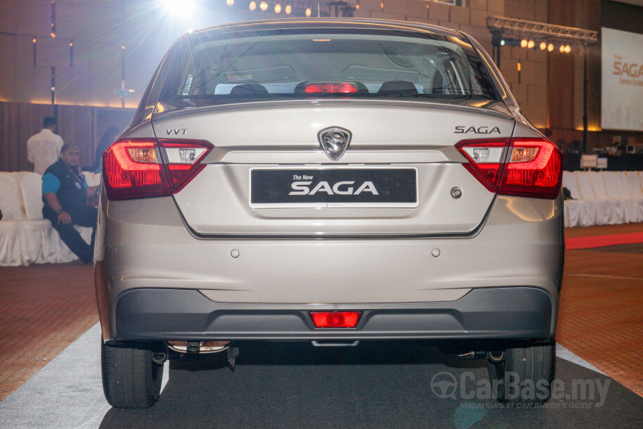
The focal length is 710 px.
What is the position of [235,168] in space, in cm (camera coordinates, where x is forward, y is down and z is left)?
(209, -14, 25)

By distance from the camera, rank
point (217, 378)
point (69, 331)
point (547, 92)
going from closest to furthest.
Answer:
1. point (217, 378)
2. point (69, 331)
3. point (547, 92)

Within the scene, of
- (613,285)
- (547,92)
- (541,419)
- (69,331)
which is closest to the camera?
(541,419)

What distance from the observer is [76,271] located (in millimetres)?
7400

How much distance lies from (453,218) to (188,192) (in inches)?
30.8

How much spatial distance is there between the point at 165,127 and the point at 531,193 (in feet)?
3.67

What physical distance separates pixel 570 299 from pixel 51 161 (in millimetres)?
10751

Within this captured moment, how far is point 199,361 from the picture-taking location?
3670 millimetres

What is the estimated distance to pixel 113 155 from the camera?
7.11 feet

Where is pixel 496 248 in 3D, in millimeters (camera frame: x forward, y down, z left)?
(2079, 98, -512)

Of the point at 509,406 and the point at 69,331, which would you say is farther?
the point at 69,331

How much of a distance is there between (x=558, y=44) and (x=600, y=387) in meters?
21.0

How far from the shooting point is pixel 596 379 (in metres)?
3.25

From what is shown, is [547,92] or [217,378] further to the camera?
[547,92]

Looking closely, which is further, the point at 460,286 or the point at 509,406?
the point at 509,406

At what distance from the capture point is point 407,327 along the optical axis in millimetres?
2092

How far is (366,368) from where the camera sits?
11.5 feet

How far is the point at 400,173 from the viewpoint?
82.4 inches

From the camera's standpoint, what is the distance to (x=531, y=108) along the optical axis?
2392cm

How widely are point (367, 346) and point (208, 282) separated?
7.31 ft

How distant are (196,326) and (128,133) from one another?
0.64m

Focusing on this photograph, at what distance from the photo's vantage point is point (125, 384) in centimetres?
260

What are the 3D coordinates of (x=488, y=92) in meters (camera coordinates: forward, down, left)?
(2.59, -0.44, -0.61)
